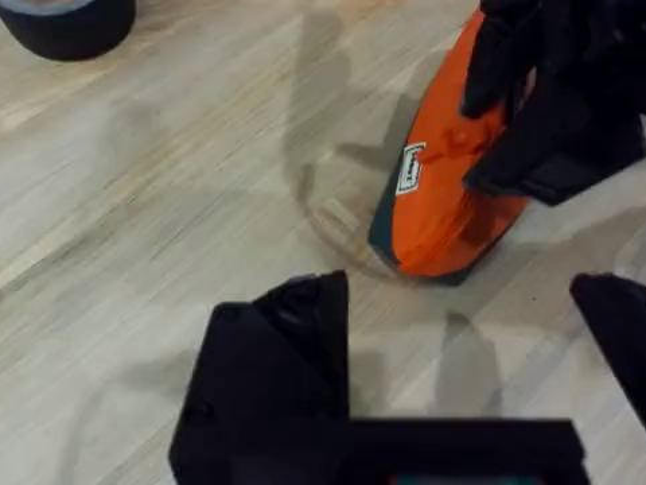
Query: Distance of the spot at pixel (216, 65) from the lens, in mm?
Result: 390
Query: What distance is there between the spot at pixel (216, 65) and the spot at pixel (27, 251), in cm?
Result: 19.0
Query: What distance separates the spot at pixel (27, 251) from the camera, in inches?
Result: 13.2
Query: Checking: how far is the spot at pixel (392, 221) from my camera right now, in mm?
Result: 341
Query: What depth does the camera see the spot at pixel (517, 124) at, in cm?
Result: 21.7
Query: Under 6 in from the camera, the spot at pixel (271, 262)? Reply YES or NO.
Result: NO
